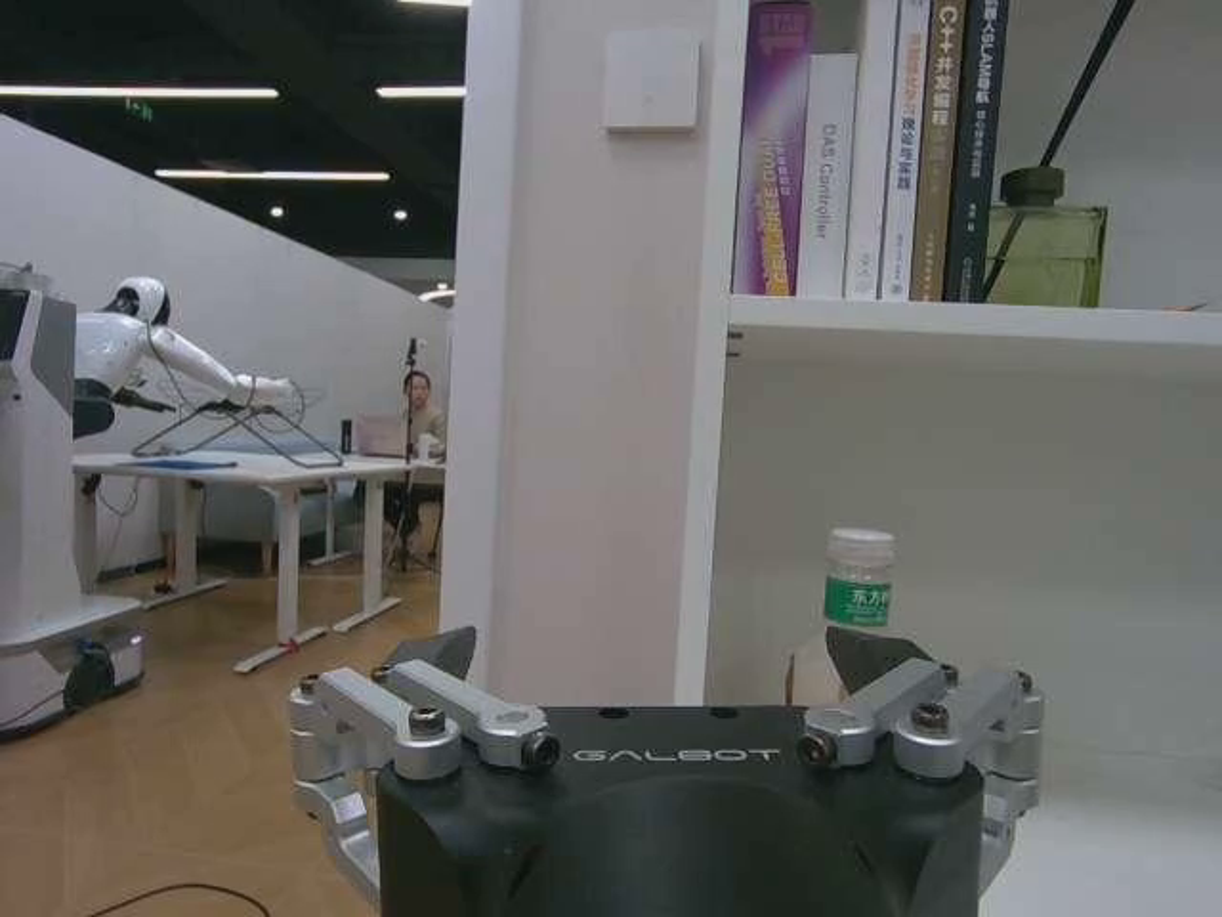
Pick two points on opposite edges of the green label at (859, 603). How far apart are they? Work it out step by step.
Actual size ≈ 3.8 cm
Edge pixels: (826, 600), (888, 607)
Apparent size = √((888 - 826)² + (607 - 600)²) = 62 px
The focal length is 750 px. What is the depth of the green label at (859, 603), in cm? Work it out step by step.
Distance from the camera = focal length · actual size / apparent size = 750 · 3.8 / 62 = 46.0 cm
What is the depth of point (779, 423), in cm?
68.4
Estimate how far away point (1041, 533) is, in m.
0.658
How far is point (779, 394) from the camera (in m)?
0.683
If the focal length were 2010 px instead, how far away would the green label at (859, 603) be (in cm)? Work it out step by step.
Distance from the camera = focal length · actual size / apparent size = 2010 · 3.8 / 62 = 123.2 cm
